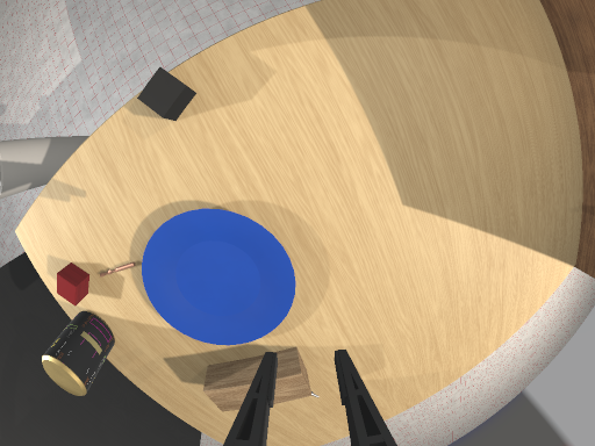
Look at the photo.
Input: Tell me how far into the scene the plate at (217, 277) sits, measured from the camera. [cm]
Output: 26.7
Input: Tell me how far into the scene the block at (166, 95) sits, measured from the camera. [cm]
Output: 17.9
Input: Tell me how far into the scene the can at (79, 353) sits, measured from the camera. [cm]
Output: 19.9
